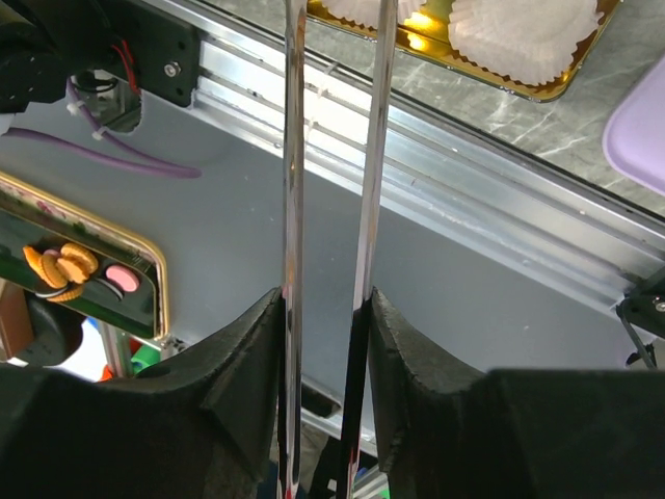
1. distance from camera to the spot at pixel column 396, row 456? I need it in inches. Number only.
2.7
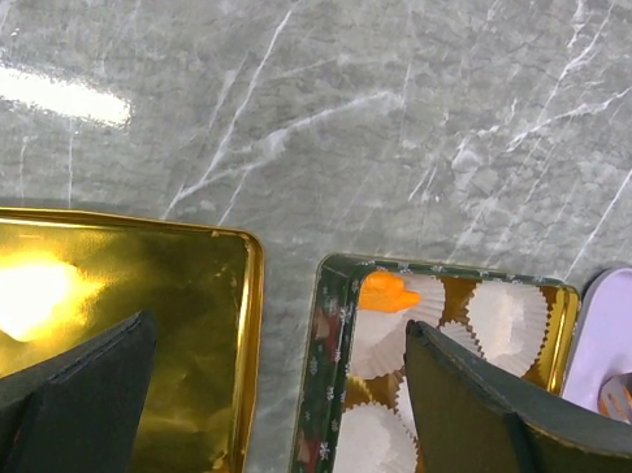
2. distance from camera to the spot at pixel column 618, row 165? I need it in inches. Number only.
16.4
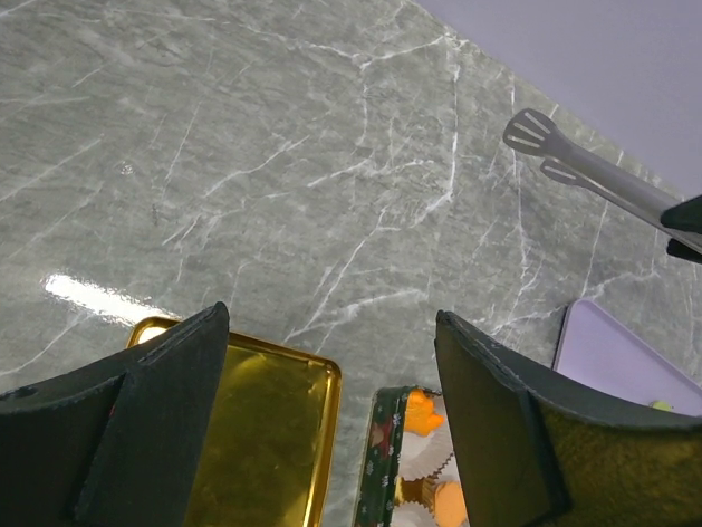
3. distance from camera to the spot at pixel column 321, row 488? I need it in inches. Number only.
14.0
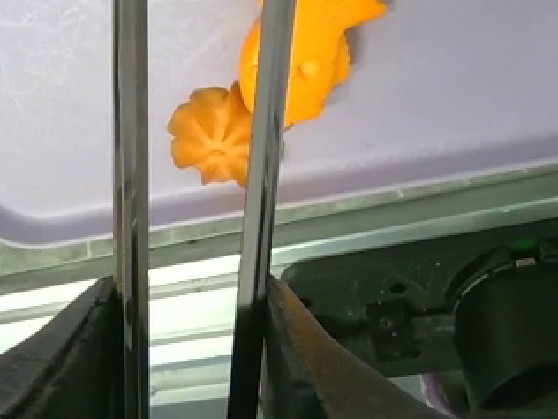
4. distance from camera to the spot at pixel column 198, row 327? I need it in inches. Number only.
13.0
